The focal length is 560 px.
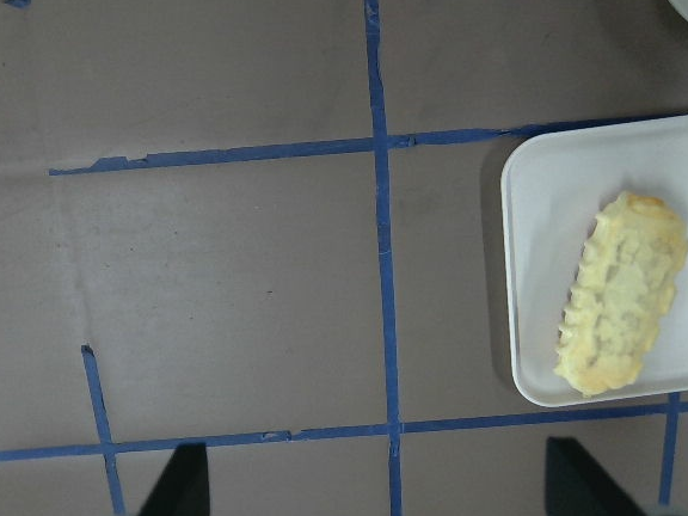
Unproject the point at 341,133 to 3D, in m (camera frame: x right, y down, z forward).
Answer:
(-0.002, -0.092, 0.409)

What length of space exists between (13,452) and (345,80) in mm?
414

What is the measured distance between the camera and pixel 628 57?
40.1cm

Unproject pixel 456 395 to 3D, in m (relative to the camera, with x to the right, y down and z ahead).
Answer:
(0.094, 0.115, 0.465)

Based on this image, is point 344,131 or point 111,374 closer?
point 344,131

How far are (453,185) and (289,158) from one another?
125mm

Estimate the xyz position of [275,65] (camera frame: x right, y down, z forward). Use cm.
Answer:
(-4.9, -13.8, 39.6)

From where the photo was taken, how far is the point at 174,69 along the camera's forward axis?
0.394 meters

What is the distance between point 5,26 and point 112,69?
80mm

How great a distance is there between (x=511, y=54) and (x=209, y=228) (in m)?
0.256

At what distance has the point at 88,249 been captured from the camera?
0.425 m

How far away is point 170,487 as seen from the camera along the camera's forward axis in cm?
12.1

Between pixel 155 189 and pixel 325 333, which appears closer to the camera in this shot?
pixel 155 189

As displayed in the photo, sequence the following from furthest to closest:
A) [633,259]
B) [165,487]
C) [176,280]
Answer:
[176,280]
[633,259]
[165,487]

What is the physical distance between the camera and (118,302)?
43.7 centimetres

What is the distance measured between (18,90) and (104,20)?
8.1 centimetres

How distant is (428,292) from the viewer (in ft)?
1.449

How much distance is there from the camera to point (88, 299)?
0.435 metres

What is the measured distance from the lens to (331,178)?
417 mm

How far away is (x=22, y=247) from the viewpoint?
1.388 feet

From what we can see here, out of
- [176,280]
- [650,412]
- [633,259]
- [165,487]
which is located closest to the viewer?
[165,487]

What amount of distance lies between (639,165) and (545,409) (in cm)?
20.9

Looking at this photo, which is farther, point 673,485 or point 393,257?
point 673,485
